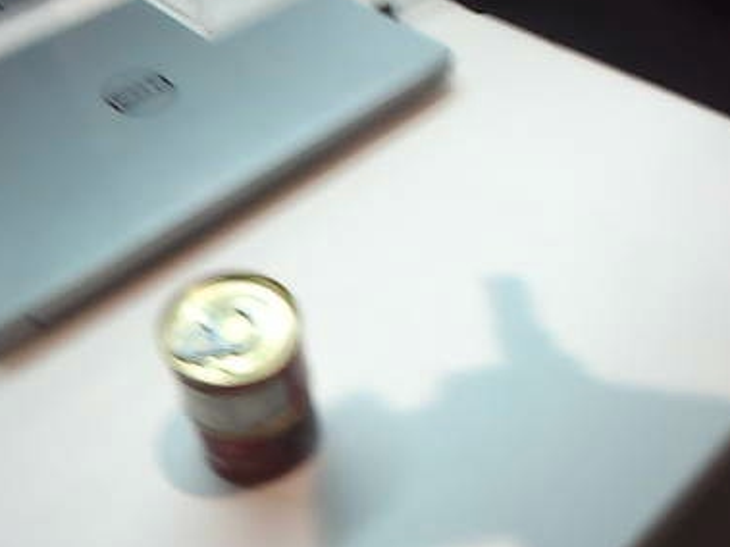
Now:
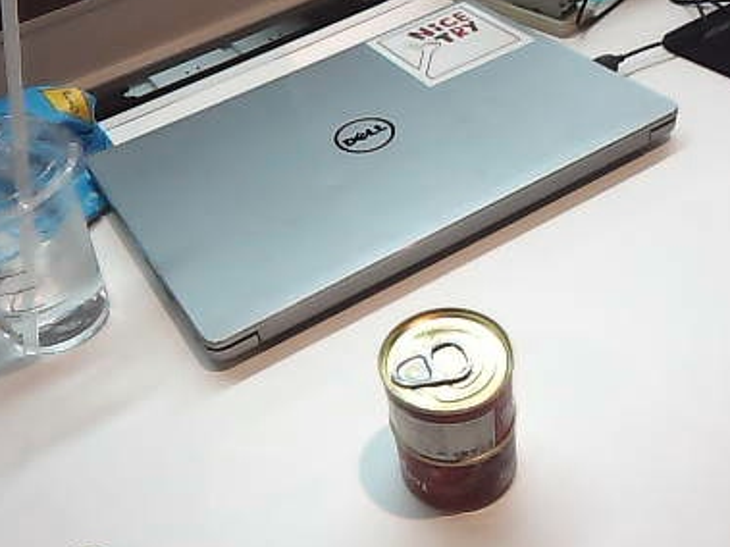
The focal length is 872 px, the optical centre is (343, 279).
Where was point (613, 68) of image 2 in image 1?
[390, 15]
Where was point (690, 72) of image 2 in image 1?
[465, 16]
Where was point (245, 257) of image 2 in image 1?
[14, 235]
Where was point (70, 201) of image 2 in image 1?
out of view
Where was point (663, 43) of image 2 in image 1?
out of view
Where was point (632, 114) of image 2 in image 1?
[409, 62]
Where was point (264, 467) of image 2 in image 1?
[51, 462]
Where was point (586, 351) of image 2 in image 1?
[378, 304]
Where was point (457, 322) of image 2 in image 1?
[242, 287]
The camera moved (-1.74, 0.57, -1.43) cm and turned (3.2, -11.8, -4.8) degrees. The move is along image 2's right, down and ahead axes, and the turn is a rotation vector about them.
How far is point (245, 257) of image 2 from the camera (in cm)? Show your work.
Same point in image 1: (14, 235)
Lens distortion: small
Without the rotation = (14, 235) rotated by (-3.2, 11.8, 4.8) degrees = (210, 266)
Parallax in x = 210 - 245 = -35 px
Pixels from centre = 210 - 343 = -133 px
Depth = (focal length * move right - pixels from centre * move ahead) / parallax = (872 * (-1.74) - (-133) * (-1.43)) / (-35) = (-1517.28 - 190.19) / (-35) = -1707.47 / (-35) = 48.8 cm
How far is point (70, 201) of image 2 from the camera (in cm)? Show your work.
Same point in image 1: out of view, so can't triangulate
Depth ≈ 45.0 cm
